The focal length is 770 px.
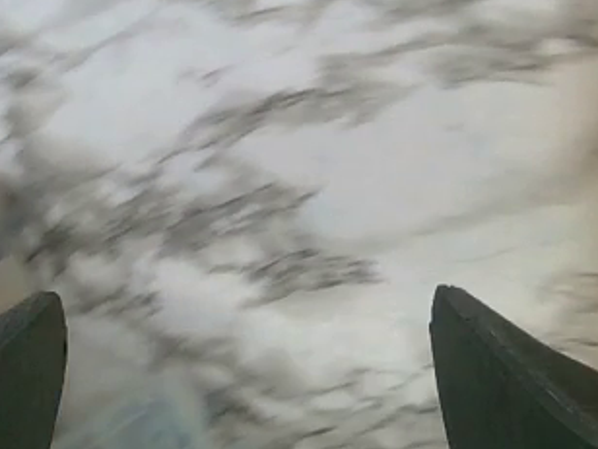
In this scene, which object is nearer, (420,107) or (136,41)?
(420,107)

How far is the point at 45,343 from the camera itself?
0.440 feet

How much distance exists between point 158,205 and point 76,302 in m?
0.073

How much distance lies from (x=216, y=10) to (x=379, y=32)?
0.332 ft

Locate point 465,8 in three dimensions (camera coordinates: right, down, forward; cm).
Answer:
(8.2, -10.7, 37.9)

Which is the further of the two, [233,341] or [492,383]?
[233,341]

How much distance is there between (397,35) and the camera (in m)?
0.390

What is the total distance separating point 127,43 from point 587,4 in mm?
259

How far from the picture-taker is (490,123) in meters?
0.363

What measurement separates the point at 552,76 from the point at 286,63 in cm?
13.8

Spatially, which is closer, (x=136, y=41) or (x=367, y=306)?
(x=367, y=306)

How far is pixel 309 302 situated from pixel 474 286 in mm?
81

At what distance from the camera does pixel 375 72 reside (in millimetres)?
390

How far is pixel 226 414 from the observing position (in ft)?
1.253

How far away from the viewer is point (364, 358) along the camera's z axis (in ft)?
1.192

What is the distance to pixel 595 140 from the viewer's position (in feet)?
1.126

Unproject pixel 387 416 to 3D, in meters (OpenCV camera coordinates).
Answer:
(0.040, 0.088, 0.354)

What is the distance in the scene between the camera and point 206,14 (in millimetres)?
437

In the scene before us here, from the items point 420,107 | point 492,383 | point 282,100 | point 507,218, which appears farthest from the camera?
point 282,100

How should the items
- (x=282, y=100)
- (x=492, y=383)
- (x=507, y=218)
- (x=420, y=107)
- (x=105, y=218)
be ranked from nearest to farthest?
(x=492, y=383), (x=507, y=218), (x=420, y=107), (x=282, y=100), (x=105, y=218)

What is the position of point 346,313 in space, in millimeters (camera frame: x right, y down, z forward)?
(23, 43, 371)

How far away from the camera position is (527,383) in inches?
3.78

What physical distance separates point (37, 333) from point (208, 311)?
0.270m
